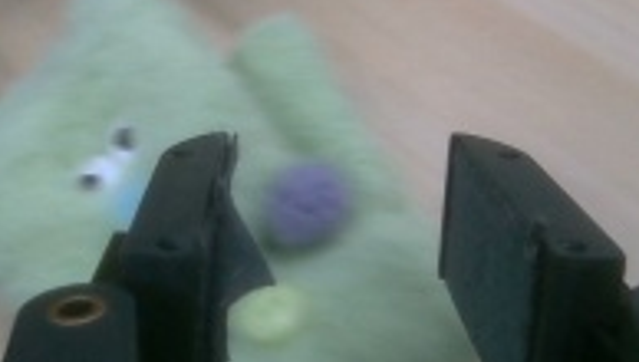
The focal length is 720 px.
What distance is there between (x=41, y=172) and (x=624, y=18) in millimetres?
149

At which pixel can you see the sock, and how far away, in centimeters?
(74, 156), 13.8 centimeters

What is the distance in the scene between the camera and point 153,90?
14.1cm

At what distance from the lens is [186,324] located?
68mm

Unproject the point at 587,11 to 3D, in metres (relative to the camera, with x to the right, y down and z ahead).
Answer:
(0.070, -0.045, 0.191)

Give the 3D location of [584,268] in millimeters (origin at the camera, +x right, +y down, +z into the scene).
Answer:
(25, 8, 70)

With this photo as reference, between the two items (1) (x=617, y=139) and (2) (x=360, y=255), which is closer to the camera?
(2) (x=360, y=255)

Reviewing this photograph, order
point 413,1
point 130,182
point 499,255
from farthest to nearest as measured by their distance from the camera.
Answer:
point 413,1
point 130,182
point 499,255

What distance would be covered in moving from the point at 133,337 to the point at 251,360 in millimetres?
57

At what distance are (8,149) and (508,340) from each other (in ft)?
0.35

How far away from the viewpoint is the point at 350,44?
197 mm

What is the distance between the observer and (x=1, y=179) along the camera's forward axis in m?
0.14

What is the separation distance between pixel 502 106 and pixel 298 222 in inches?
3.25

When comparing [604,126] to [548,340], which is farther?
[604,126]

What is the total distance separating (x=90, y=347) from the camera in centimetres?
6.0

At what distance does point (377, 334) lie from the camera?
112 mm

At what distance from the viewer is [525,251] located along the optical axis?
7.4 cm

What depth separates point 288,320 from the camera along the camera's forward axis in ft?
0.38
